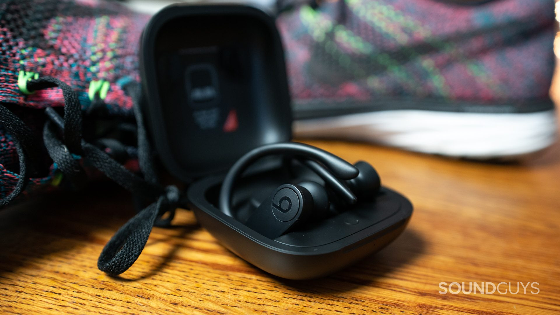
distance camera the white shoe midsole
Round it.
0.31 m
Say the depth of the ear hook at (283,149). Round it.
0.19 m
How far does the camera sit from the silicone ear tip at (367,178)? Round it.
0.19 m
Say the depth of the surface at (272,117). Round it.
0.26 m
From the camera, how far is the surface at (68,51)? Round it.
0.22 m
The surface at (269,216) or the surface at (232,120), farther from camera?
the surface at (232,120)
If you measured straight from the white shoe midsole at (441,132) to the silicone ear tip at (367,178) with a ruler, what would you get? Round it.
0.14 m
